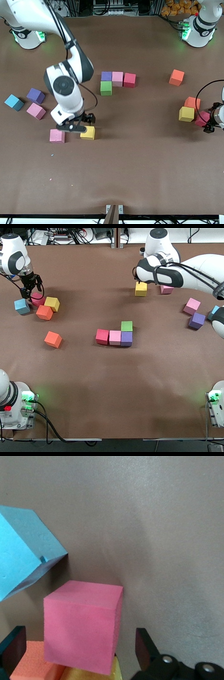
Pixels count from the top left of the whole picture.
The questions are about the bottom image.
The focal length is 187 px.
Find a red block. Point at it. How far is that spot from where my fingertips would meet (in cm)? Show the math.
Where the fingertips would meet: at (81, 637), depth ≈ 16.4 cm
Red block: at (82, 625), depth ≈ 14.9 cm
Ahead = object depth − fingertip depth = 14.9 − 16.4 = -1.5 cm
Right of the fingertips ≈ 0.2 cm
Down from the fingertips ≈ -1.5 cm
Total distance = √(ahead² + right² + down²) = √((-1.5)² + 0.2² + (-1.5)²) = 2.1 cm
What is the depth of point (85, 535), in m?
0.194
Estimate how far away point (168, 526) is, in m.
0.173
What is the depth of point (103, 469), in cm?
17.7
